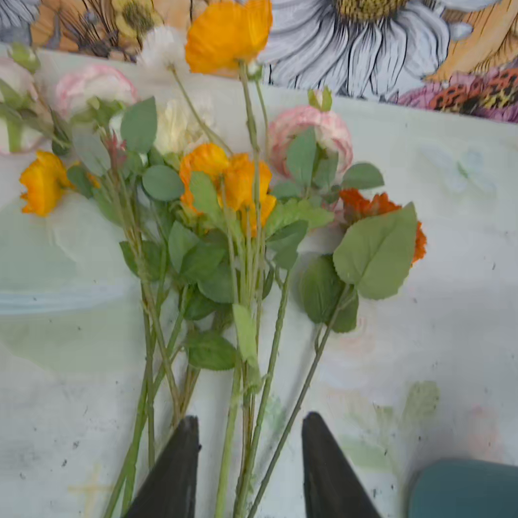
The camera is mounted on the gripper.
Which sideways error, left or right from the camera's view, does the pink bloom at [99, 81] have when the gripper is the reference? Left.
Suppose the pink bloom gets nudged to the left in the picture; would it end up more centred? No.
